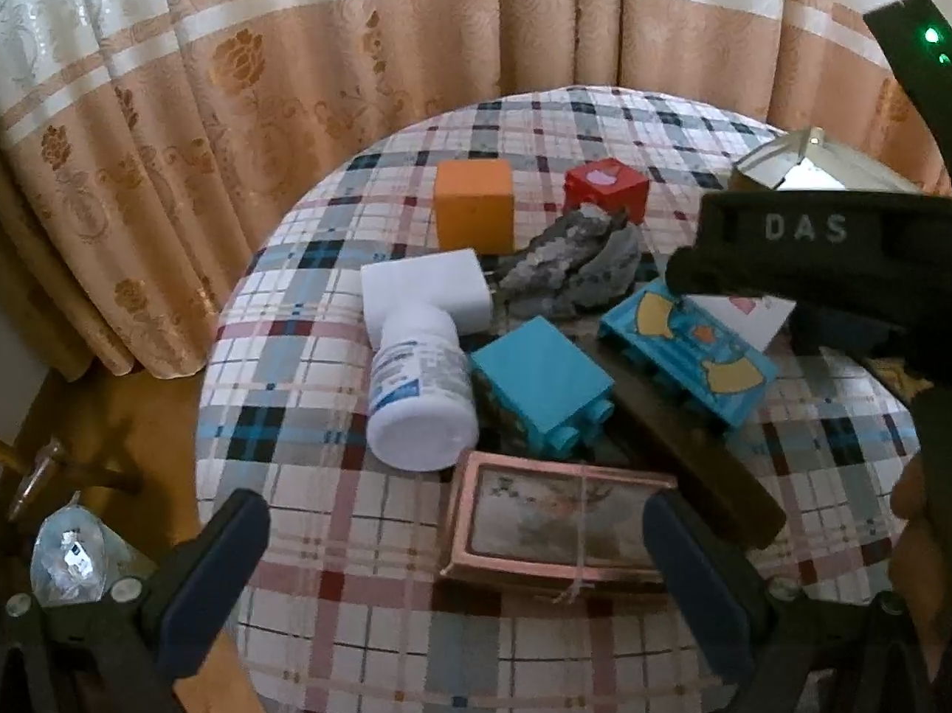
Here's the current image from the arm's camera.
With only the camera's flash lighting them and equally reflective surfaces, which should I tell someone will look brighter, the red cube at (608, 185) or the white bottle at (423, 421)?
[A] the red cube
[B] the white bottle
[B]
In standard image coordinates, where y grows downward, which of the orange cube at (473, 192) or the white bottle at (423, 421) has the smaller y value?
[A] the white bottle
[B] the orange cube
[B]
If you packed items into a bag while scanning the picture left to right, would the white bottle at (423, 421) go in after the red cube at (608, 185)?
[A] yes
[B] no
[B]
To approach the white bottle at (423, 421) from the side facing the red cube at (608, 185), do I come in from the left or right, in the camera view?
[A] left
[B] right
[B]
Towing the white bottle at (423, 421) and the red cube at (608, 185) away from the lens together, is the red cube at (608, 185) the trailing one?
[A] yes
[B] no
[B]
